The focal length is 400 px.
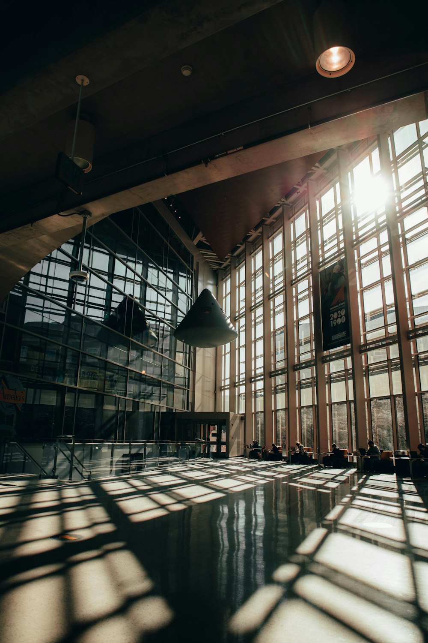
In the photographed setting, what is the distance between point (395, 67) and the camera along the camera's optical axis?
4656 millimetres

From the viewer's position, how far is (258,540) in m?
4.60

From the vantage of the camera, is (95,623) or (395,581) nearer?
(95,623)

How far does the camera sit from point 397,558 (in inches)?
158

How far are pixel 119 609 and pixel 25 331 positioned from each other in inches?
417

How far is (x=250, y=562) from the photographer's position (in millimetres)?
3762

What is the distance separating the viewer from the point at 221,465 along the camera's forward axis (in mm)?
17828

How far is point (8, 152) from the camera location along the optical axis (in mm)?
6051

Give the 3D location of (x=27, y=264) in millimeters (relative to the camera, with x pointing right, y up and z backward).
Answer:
(-3762, 1153, -8086)

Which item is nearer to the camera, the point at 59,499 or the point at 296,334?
the point at 59,499

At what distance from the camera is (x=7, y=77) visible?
13.9ft

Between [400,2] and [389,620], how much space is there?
5.70 meters

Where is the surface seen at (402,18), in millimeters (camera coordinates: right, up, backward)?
(2085, 3352, -4441)

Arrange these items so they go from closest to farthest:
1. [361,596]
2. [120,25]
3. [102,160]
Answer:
[361,596]
[120,25]
[102,160]

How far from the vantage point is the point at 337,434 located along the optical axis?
2070cm

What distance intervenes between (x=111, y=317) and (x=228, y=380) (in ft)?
59.4

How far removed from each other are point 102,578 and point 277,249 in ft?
87.8

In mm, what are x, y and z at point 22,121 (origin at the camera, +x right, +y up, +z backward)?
(-2207, 2306, -4617)

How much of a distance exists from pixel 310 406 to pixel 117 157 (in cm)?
1971

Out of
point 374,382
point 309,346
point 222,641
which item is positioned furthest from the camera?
point 309,346

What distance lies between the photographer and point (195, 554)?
13.2ft

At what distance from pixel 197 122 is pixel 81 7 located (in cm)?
210

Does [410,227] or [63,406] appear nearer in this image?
[63,406]
